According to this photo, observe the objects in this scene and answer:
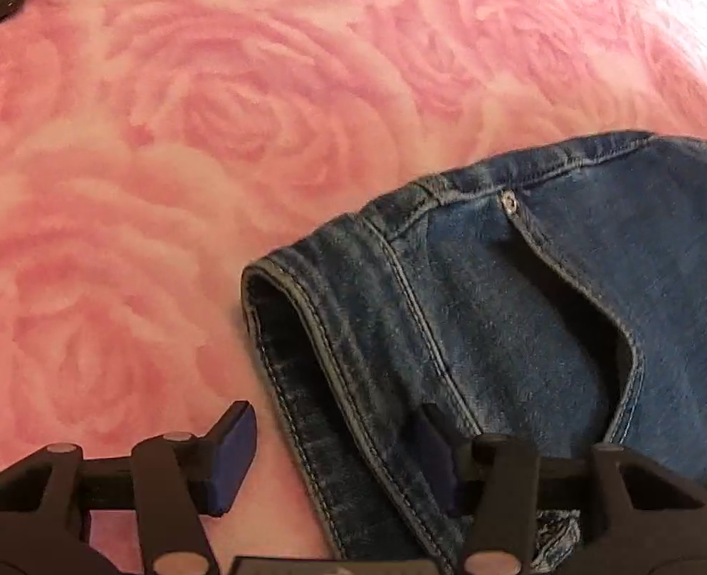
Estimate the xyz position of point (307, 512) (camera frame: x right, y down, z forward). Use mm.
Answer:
(-14, 68, 149)

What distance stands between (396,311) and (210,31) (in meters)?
0.140

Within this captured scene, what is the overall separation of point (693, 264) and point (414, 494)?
0.635 ft

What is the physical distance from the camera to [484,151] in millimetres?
232

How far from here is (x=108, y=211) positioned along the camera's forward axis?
0.522 feet

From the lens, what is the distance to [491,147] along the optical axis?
23.4 cm

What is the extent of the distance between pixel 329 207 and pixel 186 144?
2.23 inches

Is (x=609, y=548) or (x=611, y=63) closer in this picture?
(x=609, y=548)

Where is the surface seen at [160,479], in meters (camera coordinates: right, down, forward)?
(-0.033, 0.033, 0.083)

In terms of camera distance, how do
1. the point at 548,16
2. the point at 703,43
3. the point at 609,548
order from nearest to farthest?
the point at 609,548 → the point at 548,16 → the point at 703,43

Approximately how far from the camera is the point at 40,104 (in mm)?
160

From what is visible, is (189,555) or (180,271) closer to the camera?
(189,555)

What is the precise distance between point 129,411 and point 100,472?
60 millimetres

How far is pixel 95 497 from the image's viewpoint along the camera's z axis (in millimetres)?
84

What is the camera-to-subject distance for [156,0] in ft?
0.629

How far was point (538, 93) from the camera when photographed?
265 mm

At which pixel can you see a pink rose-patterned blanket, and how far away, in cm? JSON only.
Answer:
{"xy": [204, 149], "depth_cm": 17.9}

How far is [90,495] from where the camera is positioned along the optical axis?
8.3cm
